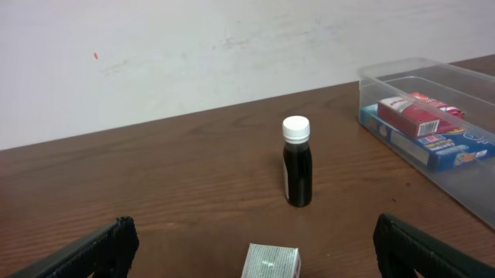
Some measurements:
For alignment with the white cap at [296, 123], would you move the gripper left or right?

Right.

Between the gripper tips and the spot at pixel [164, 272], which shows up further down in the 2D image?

The spot at pixel [164, 272].

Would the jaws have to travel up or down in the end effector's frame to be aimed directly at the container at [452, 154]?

Down.

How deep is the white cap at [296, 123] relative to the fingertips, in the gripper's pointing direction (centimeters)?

18.7 centimeters.

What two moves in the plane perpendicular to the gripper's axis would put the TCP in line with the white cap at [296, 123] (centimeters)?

Right: 5.2 centimeters, then down: 3.4 centimeters.

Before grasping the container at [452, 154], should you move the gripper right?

Yes.

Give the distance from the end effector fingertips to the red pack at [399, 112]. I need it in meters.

0.348 meters.

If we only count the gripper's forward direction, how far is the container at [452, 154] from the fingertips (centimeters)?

17.7 centimeters.

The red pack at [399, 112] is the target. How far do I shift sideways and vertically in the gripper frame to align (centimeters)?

Right: 21.5 centimeters, then down: 5.0 centimeters.

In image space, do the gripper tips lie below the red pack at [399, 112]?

Yes.

